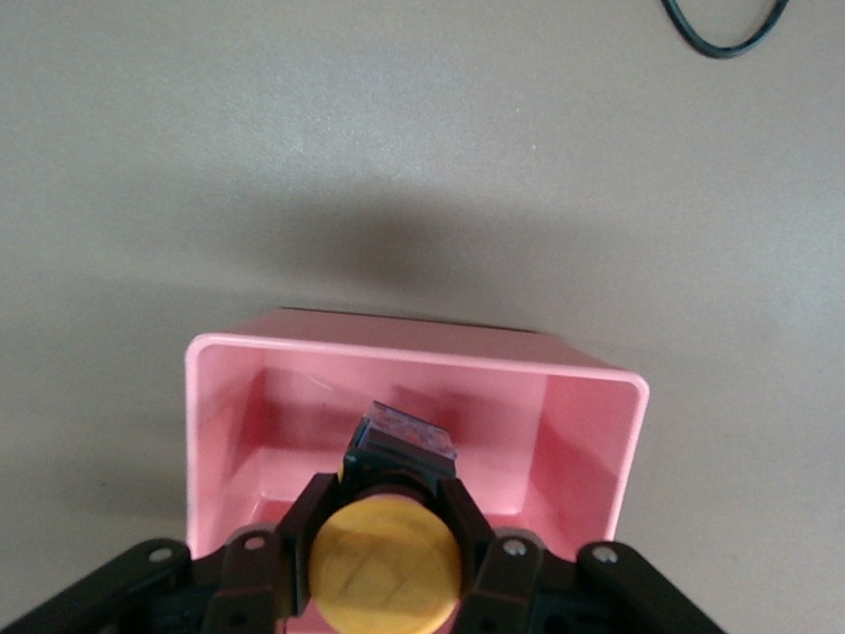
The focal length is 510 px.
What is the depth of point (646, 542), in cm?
26.9
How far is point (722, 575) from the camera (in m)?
0.278
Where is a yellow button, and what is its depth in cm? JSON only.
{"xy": [386, 558], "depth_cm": 12.5}
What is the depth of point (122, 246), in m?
0.212
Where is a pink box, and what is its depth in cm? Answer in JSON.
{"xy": [541, 416], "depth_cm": 24.0}
